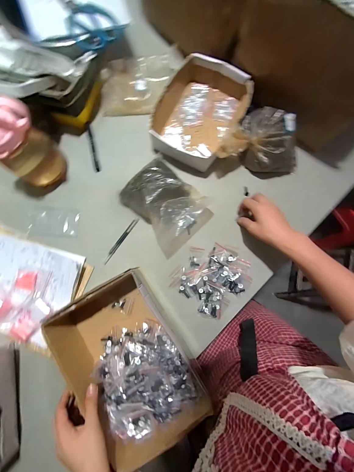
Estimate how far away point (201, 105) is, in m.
0.458
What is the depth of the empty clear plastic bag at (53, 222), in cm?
48.6
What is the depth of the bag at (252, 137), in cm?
46.7
